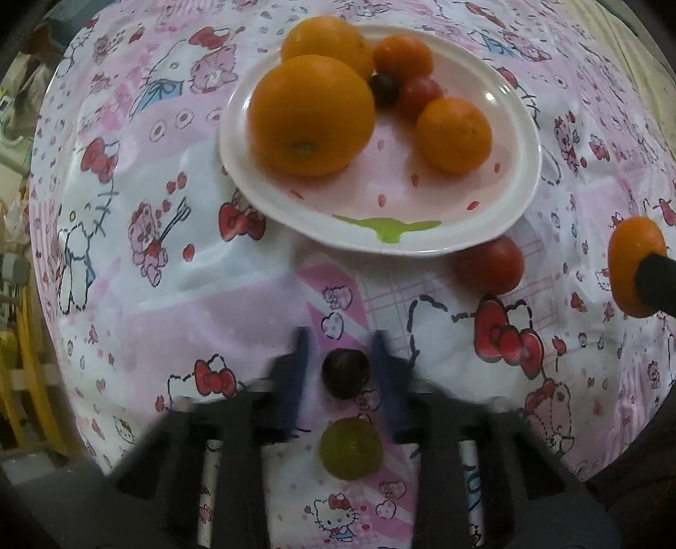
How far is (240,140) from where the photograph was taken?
0.409 ft

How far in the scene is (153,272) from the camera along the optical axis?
0.405ft

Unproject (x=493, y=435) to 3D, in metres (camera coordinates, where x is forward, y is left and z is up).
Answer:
(0.052, -0.043, -0.045)

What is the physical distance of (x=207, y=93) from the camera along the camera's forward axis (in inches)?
5.48

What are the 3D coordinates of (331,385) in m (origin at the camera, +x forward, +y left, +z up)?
(0.110, 0.004, -0.052)

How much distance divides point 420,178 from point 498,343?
0.103 meters

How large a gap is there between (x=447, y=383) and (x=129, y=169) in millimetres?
237

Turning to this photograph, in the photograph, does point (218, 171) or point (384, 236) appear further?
point (218, 171)

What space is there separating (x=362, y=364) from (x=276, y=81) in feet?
0.433

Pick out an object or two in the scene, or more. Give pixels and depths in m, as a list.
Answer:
- pink plate [486,228]: 0.104 m
- green grape [351,448]: 0.096 m
- dark grape [383,88]: 0.134 m
- red tomato [490,264]: 0.107 m

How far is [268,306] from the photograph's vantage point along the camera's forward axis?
0.405 ft

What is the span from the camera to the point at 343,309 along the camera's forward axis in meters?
0.125

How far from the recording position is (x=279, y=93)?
9.0cm

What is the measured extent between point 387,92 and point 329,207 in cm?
8.9

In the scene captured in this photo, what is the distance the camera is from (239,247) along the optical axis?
12.6 centimetres

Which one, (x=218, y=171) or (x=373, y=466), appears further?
(x=218, y=171)

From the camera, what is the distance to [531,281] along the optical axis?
12.4 centimetres
